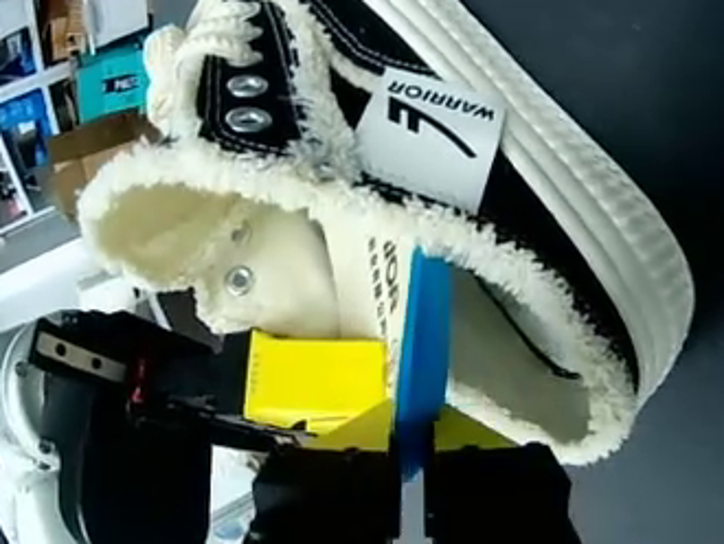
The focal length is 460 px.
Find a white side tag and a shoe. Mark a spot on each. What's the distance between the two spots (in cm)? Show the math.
White side tag: at (428, 132), depth ≈ 11.1 cm
Shoe: at (345, 12), depth ≈ 13.7 cm
Gap across the image ≈ 5.2 cm
Depth gap = 13.7 - 11.1 = 2.6 cm
Distance = √(gap across the image² + depth gap²) = √(5.2² + 2.6²) = 5.8 cm
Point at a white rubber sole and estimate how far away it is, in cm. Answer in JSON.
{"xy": [619, 231], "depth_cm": 10.6}
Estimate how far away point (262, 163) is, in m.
0.09
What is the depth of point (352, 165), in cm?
10.0
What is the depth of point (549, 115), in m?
0.13
